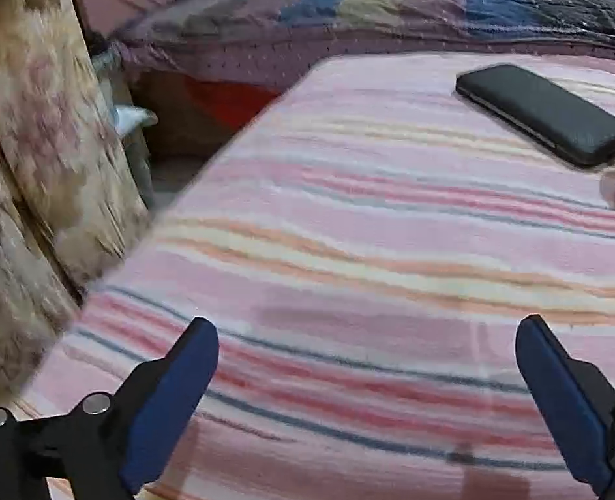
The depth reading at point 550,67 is 13.0 inches.
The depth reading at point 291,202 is 9.3 inches.
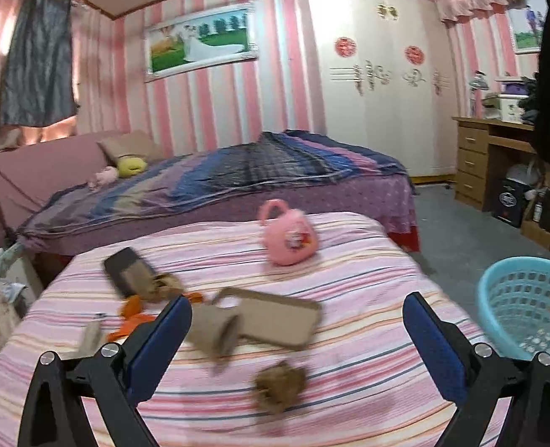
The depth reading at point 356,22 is 71.9 inches.
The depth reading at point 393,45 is 75.4 inches.
